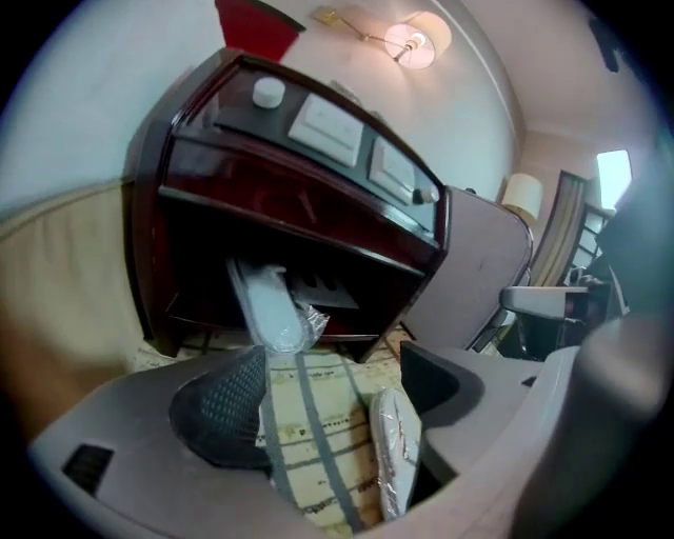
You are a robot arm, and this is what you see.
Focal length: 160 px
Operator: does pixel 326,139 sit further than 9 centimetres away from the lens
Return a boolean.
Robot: True
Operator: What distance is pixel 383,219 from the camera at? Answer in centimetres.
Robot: 21.9 centimetres.
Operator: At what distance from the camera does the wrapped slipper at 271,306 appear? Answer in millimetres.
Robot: 242 millimetres.
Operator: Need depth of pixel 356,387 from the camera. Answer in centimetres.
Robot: 33.7 centimetres.
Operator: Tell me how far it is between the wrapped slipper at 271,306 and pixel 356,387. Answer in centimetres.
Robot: 30.0 centimetres.
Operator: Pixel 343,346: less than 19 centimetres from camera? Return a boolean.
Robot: False
